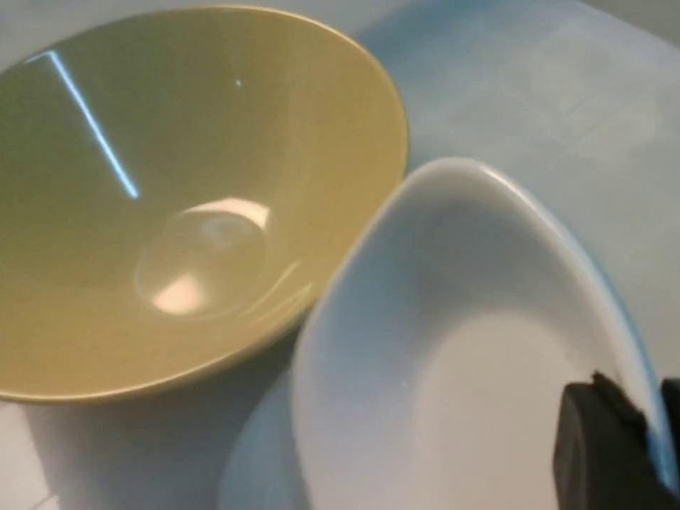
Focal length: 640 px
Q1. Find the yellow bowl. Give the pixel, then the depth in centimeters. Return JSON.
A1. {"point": [140, 198], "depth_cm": 35.1}

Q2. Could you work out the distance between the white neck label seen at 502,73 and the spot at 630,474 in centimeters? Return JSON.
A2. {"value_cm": null}

